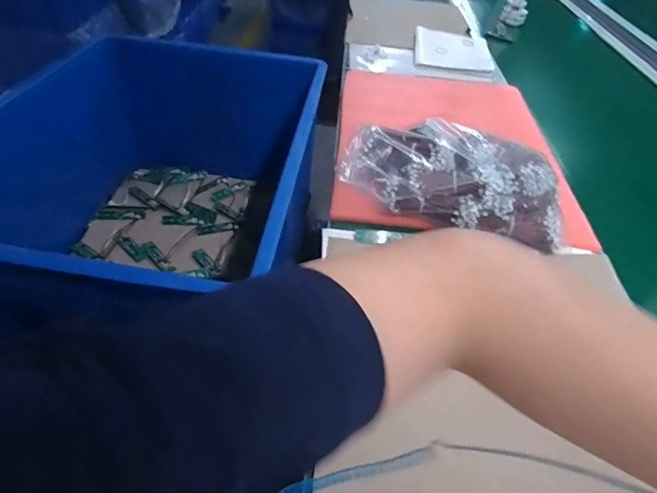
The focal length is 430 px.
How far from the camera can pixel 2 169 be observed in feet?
1.889

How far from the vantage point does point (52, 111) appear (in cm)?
56.6

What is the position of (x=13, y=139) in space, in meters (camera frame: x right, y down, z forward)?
(-0.429, -0.146, 0.557)

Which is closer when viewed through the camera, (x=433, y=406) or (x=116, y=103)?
(x=433, y=406)

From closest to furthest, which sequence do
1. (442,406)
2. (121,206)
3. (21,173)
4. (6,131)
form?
1. (442,406)
2. (6,131)
3. (21,173)
4. (121,206)

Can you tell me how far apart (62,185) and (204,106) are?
0.270m

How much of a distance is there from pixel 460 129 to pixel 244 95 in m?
0.381

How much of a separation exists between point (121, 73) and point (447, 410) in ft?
1.976

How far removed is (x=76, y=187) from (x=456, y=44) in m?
1.012

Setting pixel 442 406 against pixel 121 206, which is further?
pixel 121 206

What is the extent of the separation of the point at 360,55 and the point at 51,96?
74.9cm

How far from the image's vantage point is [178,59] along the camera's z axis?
2.094 ft

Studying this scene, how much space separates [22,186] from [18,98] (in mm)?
140

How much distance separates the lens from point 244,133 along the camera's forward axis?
834mm

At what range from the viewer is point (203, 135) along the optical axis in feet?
2.624

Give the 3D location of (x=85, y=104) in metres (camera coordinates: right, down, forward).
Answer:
(-0.344, -0.201, 0.584)

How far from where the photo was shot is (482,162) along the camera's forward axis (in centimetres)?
59.2

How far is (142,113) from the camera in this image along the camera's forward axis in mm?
670

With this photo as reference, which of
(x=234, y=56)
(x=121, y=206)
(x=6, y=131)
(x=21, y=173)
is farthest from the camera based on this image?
(x=121, y=206)

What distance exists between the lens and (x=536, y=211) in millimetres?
583

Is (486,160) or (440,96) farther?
(440,96)

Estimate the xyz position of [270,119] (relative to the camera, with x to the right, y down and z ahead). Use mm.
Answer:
(-114, -252, 835)

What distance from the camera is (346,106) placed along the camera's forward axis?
840mm
